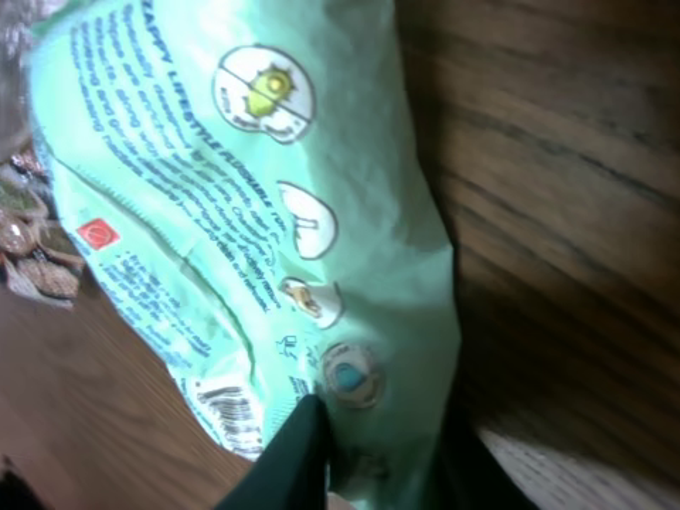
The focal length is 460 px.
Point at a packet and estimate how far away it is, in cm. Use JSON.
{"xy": [223, 135], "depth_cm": 6.8}
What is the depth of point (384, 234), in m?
0.07
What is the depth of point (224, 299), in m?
0.09
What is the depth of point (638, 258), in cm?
7.3
